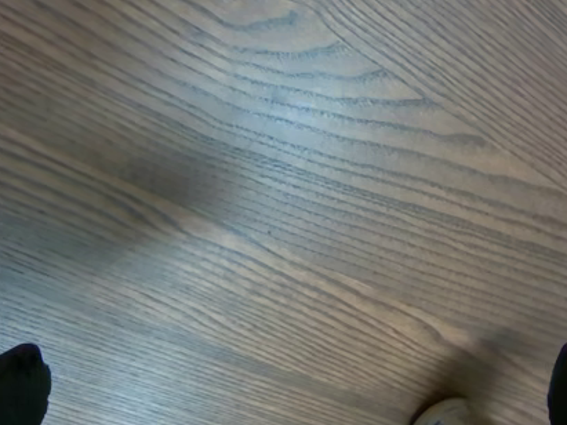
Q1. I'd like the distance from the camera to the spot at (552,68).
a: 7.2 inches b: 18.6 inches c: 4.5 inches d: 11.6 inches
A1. d

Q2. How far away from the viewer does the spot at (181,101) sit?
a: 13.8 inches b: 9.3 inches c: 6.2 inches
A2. b

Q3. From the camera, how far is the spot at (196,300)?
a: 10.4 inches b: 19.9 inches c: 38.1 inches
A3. a

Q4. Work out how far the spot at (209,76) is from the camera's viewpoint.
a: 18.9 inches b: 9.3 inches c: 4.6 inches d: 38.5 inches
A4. b

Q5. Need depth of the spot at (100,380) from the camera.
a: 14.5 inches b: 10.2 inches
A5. b

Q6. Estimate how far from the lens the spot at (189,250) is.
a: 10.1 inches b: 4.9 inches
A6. a

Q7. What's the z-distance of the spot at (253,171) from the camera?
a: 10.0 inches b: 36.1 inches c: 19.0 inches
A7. a

